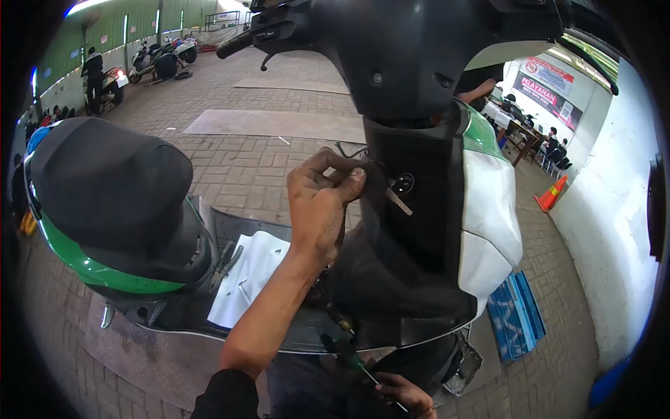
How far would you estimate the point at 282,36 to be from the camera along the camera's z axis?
0.232 meters

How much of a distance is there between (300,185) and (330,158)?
0.047m

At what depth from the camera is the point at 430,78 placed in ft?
0.590

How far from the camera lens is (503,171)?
16.3 cm

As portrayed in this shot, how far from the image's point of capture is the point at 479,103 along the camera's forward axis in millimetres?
1211

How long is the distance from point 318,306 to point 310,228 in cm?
44.4

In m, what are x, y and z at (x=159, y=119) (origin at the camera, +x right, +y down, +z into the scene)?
(-2.146, -1.060, 1.771)

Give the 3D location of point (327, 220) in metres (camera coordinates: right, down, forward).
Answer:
(-0.009, 0.012, 0.205)

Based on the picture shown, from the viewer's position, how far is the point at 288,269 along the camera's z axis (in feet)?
0.729

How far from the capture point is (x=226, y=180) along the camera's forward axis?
1374 millimetres

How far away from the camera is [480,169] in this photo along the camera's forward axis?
0.135 meters

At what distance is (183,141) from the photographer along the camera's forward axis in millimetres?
1597

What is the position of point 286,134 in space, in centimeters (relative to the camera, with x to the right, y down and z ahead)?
(-47.9, -69.7, 193.4)

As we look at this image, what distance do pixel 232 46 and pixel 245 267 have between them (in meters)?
0.555

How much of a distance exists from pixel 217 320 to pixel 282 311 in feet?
1.122

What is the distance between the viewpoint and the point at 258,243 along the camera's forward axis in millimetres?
602
